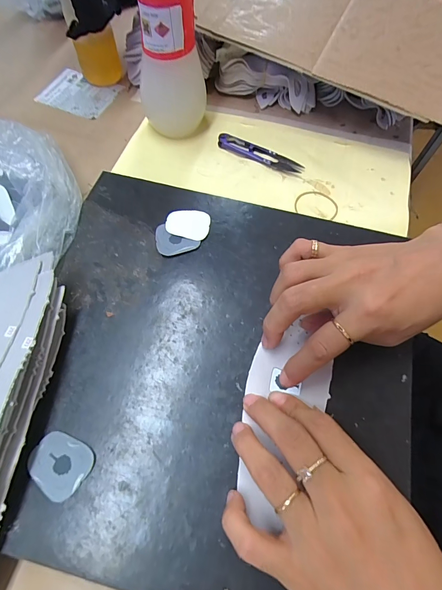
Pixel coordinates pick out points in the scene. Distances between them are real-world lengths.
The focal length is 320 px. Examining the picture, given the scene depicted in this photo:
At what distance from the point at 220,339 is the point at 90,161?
26.2 centimetres

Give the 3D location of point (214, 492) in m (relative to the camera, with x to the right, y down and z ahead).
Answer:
(-0.004, 0.127, 0.209)

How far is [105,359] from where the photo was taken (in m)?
0.243

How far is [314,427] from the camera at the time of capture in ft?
0.641

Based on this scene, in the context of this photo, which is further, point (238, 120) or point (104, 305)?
point (238, 120)

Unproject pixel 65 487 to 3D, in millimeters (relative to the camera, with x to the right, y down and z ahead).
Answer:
(-99, 122, 205)

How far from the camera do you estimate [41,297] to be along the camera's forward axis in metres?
0.221

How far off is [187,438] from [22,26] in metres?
0.580

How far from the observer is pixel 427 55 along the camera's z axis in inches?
14.31

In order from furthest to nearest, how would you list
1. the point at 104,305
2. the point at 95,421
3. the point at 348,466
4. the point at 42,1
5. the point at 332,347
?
the point at 42,1 → the point at 104,305 → the point at 95,421 → the point at 332,347 → the point at 348,466

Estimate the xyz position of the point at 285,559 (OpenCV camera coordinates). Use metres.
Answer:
(0.032, 0.132, 0.162)

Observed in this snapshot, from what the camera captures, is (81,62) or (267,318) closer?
(267,318)

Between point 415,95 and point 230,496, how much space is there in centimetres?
40.9

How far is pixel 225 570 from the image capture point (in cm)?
19.0

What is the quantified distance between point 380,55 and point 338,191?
0.158 m

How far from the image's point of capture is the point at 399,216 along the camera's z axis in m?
0.333

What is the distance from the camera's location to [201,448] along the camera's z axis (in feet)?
0.721

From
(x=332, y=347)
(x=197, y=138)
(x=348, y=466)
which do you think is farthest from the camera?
(x=197, y=138)

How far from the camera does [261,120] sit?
39.4cm

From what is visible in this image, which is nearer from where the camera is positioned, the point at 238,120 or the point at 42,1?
the point at 238,120

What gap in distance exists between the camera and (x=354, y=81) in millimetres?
333

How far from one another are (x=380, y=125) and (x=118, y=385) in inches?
16.43

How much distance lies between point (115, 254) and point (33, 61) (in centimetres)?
35.5
